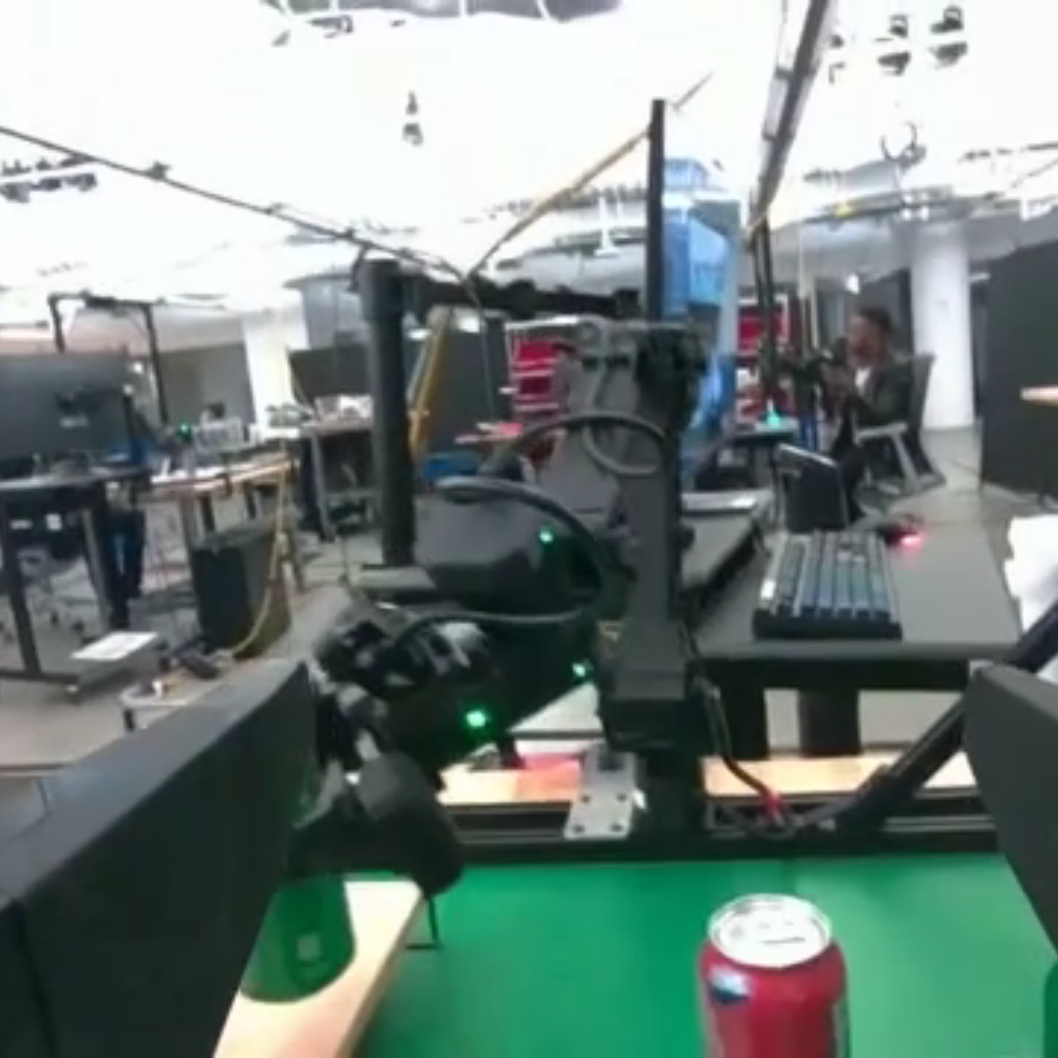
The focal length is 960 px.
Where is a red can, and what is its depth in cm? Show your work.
Location: (771, 965)
Edge pixels: (703, 977), (844, 977)
Size in the image = 844 - 703 = 141 px
Real size ~ 5.9 cm
Depth = focal length * real size / size in the image = 960 * 5.9 / 141 = 40.2 cm
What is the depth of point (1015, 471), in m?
4.725
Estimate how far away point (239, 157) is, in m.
4.815
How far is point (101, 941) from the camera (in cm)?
6.6
